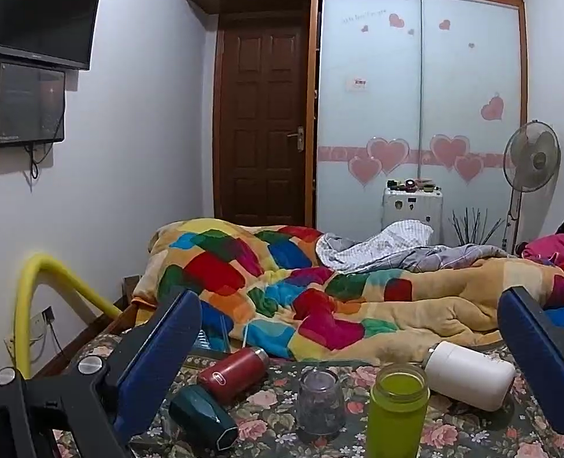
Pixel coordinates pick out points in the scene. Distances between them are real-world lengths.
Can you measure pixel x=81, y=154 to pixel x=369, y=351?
~4.9ft
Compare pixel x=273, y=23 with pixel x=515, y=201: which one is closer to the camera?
Pixel x=515, y=201
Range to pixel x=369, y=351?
~2.4ft
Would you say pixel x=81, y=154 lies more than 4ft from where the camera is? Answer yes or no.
Yes
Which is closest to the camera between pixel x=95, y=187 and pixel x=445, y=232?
Pixel x=95, y=187
